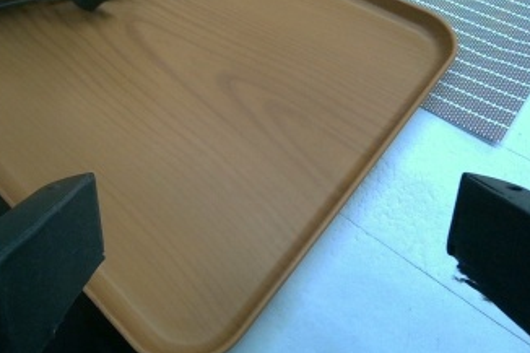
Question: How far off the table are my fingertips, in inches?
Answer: 3.1 inches

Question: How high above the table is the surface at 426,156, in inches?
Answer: 0.0 inches

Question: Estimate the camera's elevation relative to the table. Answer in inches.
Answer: 7.1 inches

